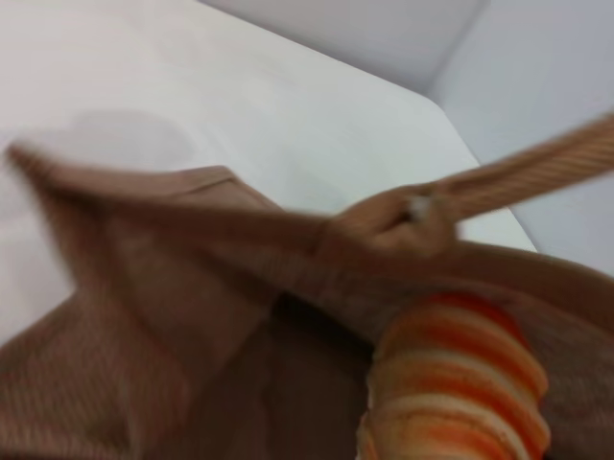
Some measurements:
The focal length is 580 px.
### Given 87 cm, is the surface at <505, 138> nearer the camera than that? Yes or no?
Yes

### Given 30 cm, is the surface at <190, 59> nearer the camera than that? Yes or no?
No

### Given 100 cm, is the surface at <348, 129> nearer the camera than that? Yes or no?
Yes

